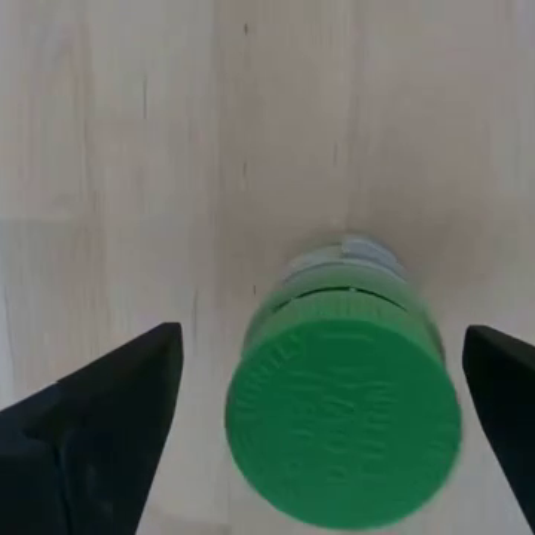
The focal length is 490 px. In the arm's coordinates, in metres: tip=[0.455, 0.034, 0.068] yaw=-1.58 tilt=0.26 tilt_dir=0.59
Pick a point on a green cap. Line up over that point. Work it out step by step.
Green cap: at (344, 413)
Where the gripper would land: (323, 348)
Gap right in the image ≈ 0.005 m
Gap up in the image ≈ -0.004 m
Image right, in the arm's axes = (cos(yaw), sin(yaw)) = (cos(-1.58), sin(-1.58)) = (-0.009, -1.000)
Image up, in the arm's axes = (-sin(yaw), cos(yaw)) = (1.000, -0.009)
Move = gap right × image right + gap up × image up = 0.005 × (-0.009, -1.000) + (-0.004) × (1.000, -0.009) = (-0.004, -0.005) m
Target = tip + move = (0.455, 0.034) + (-0.004, -0.005) = (0.451, 0.029) m
Distance to move = √((-0.004)² + (-0.005)²) = 0.006 m
Lined up before moving (within 0.02 m)? 0.006 < 0.02, so yes
